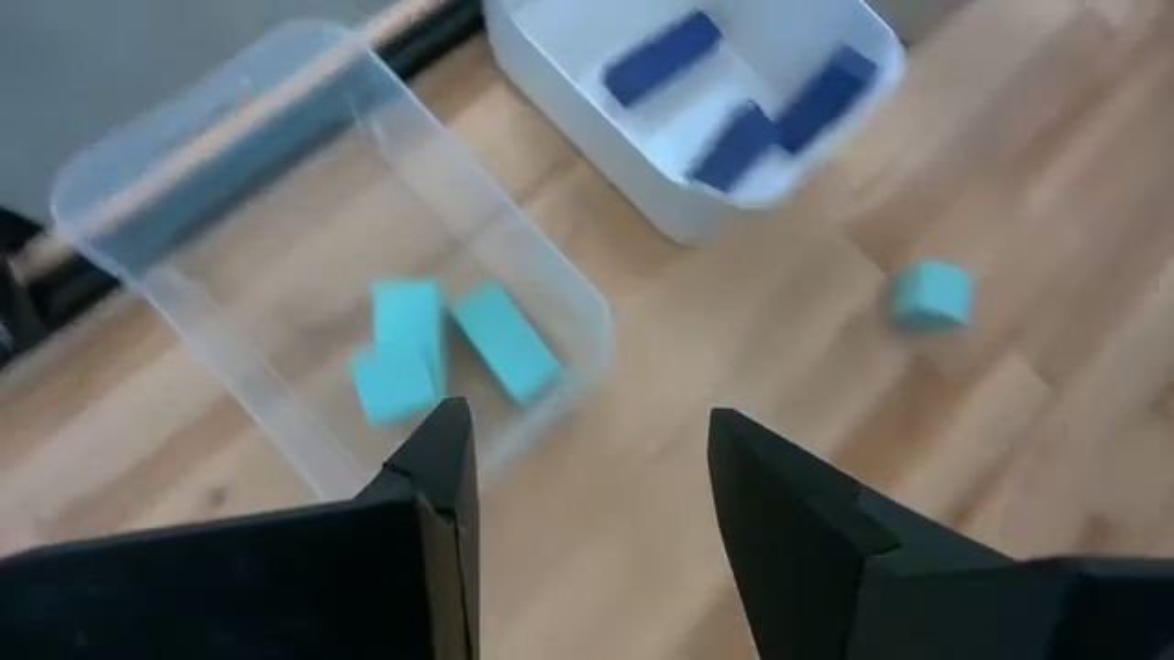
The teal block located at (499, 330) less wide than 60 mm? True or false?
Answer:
True.
